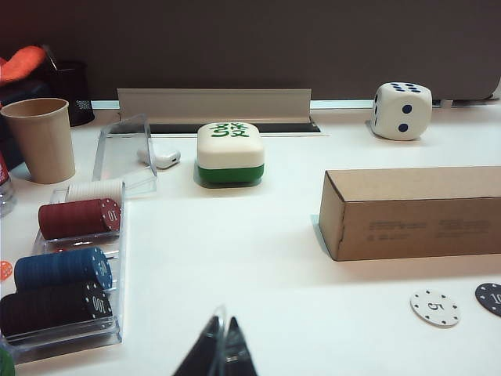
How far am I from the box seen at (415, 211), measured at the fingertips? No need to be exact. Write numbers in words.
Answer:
Two hundred seventy-eight millimetres
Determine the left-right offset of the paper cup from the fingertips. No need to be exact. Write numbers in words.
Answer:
Left by two hundred fifty-three millimetres
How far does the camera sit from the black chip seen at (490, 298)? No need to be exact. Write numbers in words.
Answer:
Three hundred five millimetres
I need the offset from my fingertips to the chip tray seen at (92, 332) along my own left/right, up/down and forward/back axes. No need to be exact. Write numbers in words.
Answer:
Left by one hundred seven millimetres, down by one hundred thirty millimetres and forward by one hundred four millimetres
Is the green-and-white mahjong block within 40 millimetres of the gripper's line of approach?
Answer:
No
